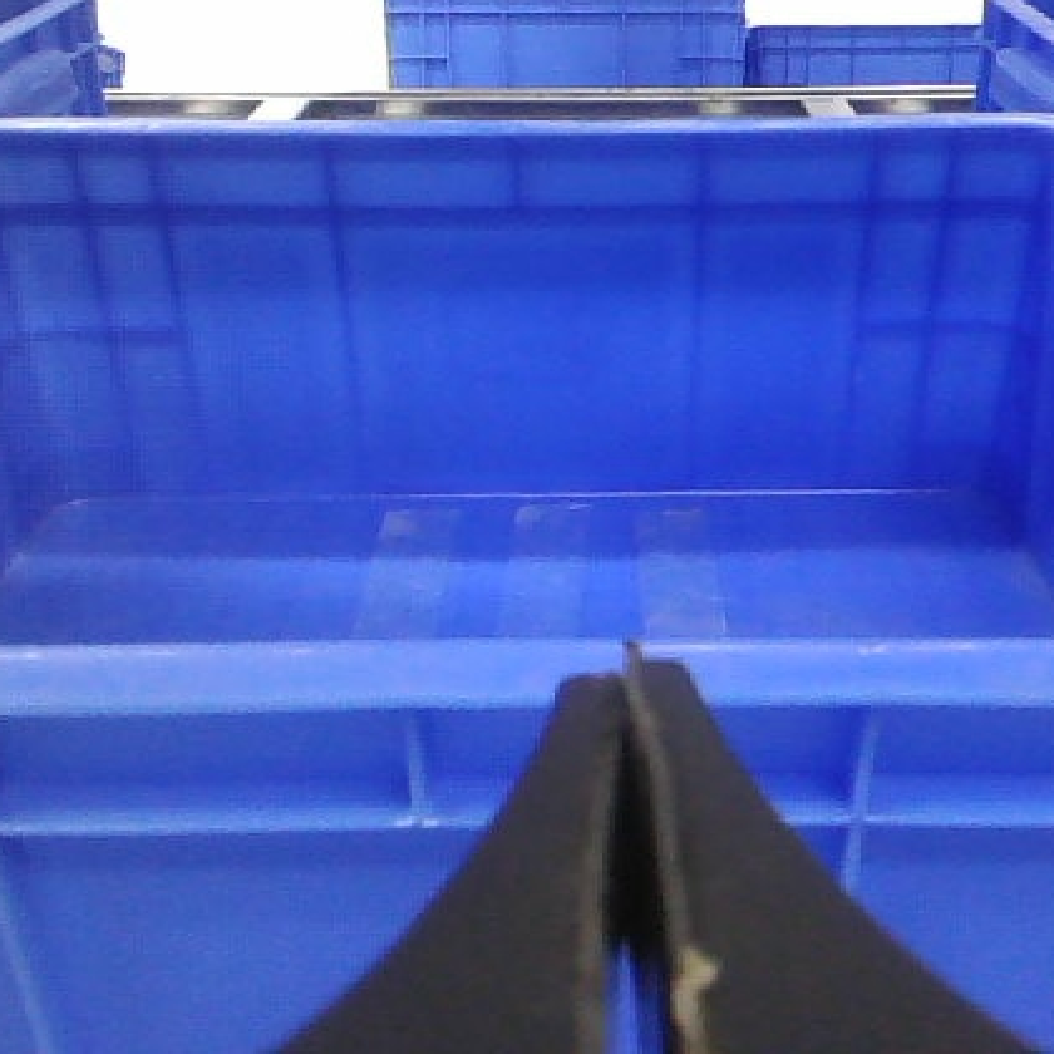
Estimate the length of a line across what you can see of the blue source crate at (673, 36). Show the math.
True size ≈ 42.6 cm
Edge pixels: (387, 36), (744, 36)
Apparent size = 744 − 387 = 357 px
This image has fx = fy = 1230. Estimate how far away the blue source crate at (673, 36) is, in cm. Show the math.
Depth = focal length × true size ÷ apparent size = 1230 × 42.6 ÷ 357 = 146.8 cm
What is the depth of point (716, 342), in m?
0.494
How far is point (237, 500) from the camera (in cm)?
52.1
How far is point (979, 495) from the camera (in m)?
0.524
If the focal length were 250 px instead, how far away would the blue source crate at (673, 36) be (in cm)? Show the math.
Depth = focal length × true size ÷ apparent size = 250 × 42.6 ÷ 357 = 29.8 cm
